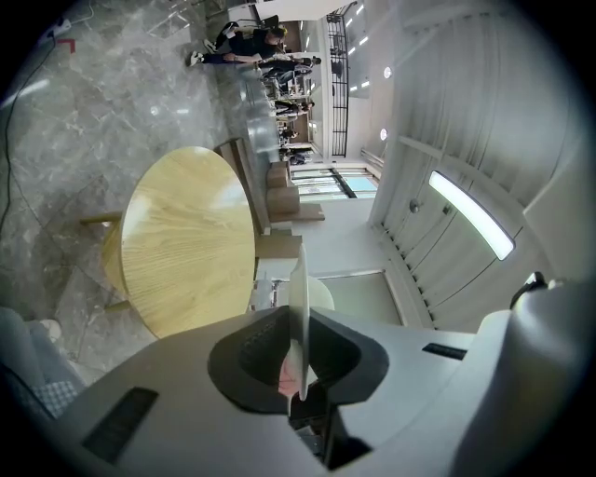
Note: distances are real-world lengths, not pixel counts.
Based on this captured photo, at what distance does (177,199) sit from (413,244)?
2841mm

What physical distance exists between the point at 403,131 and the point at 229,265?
112.74 inches

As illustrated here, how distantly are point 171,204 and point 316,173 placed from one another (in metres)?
6.48

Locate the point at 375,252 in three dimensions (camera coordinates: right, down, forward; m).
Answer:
(1.623, 0.258, 2.599)

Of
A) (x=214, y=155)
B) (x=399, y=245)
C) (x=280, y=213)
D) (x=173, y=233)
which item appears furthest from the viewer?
(x=280, y=213)

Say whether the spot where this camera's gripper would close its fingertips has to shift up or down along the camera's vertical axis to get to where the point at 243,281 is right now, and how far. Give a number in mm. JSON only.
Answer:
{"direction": "down", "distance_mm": 123}

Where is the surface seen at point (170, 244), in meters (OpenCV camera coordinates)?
(-0.231, 0.010, 0.212)

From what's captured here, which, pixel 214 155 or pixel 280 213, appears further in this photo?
pixel 280 213

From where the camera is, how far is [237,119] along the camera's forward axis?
162.1 cm

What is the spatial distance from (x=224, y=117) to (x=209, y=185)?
2.16 metres

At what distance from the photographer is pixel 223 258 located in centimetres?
41.2

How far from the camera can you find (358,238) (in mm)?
2868

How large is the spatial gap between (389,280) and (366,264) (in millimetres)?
542

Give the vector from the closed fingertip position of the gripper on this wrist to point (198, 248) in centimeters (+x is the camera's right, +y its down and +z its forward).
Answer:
(-23.6, -3.2, 18.6)

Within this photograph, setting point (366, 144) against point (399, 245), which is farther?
point (366, 144)

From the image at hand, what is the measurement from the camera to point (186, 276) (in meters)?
0.25

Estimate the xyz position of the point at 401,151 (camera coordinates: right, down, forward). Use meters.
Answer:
(1.780, -1.468, 1.785)

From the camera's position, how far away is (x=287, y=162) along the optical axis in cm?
355.3

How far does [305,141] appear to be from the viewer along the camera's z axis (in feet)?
23.44

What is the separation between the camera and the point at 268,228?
10.128 ft

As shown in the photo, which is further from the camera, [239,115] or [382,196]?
[382,196]

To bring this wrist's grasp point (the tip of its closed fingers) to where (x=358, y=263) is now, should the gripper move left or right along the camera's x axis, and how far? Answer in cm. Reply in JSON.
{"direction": "right", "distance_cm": 118.8}

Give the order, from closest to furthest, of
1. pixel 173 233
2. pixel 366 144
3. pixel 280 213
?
1. pixel 173 233
2. pixel 280 213
3. pixel 366 144

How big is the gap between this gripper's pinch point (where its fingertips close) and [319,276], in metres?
2.44

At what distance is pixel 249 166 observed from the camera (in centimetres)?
209.0

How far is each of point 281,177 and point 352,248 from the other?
83.88 inches

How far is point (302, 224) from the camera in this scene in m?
3.25
